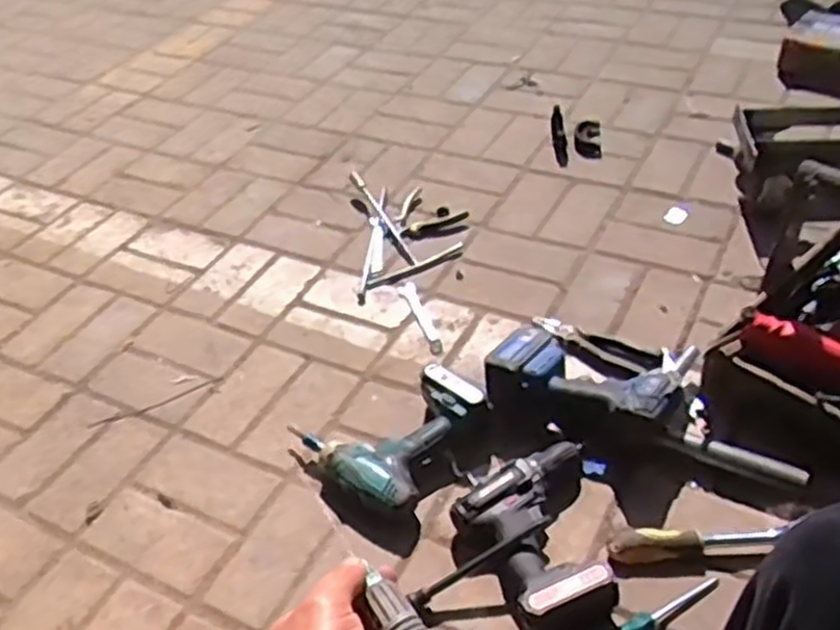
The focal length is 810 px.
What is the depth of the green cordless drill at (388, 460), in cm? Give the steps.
Edge pixels: (322, 474), (486, 402)
Physical size parallel to the image plane ~ 23.9 cm
Apparent size = sqrt((486 - 322)**2 + (474 - 402)**2) = 179 px
Distance from the camera = focal length * physical size / apparent size = 810 * 23.9 / 179 = 108.2 cm
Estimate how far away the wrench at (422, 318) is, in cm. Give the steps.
Edge pixels: (403, 284), (440, 354)
Physical size parallel to the image plane ~ 12.5 cm
Apparent size = sqrt((440 - 403)**2 + (354 - 284)**2) = 79 px
Distance from the camera = focal length * physical size / apparent size = 810 * 12.5 / 79 = 128.2 cm
